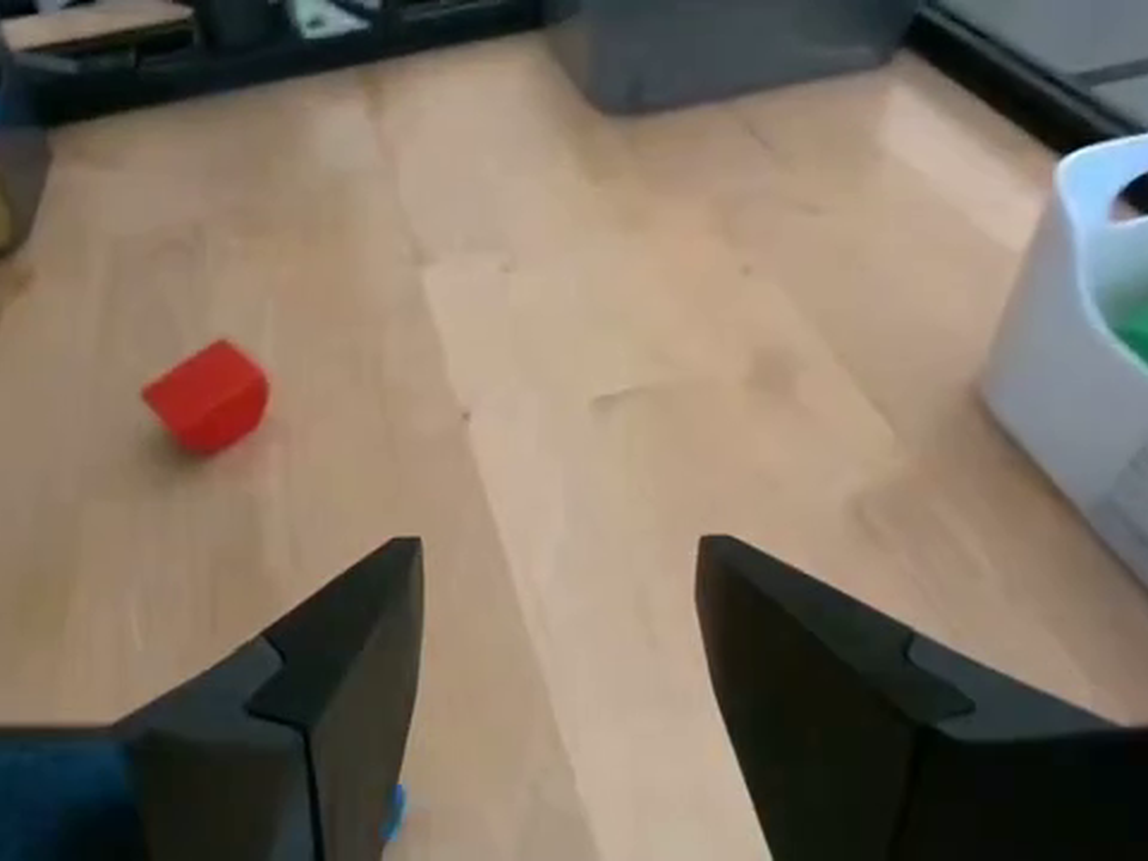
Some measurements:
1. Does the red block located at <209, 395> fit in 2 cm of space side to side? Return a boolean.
false
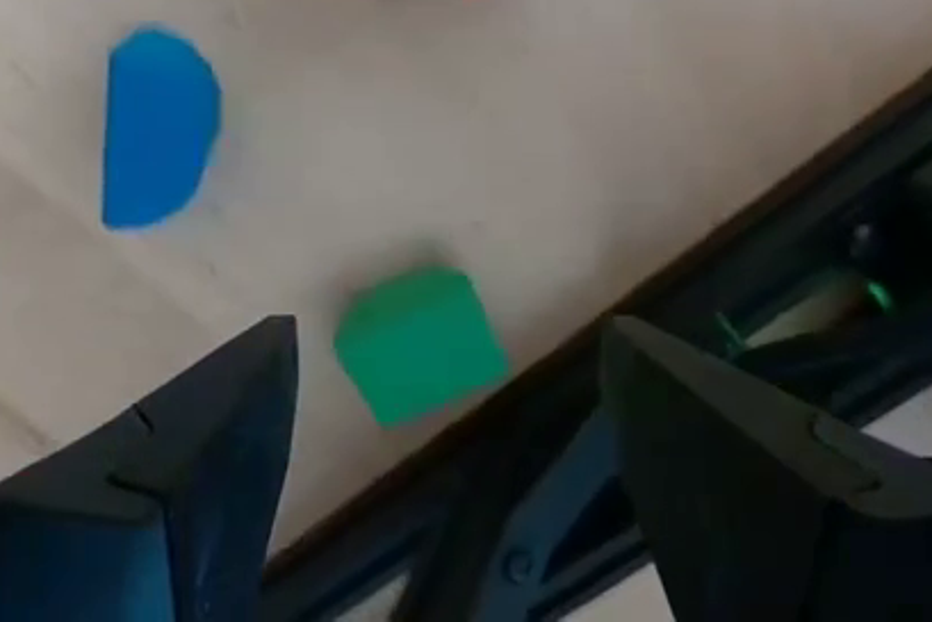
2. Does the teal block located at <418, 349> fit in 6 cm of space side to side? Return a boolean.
true
